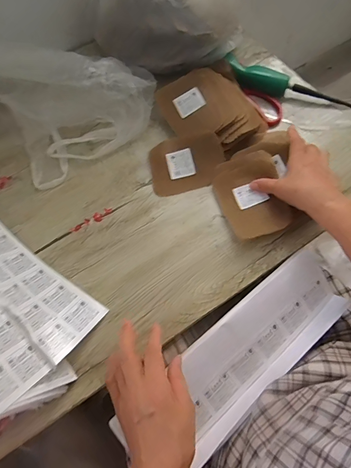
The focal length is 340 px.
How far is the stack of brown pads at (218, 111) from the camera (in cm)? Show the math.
Opposite edges: (180, 77), (238, 150)
Real size ≈ 16.4 cm
Size in pixels = √((238 − 180)² + (150 − 77)²) = 93 px
Depth = focal length × real size / size in pixels = 340 × 16.4 / 93 = 60.0 cm
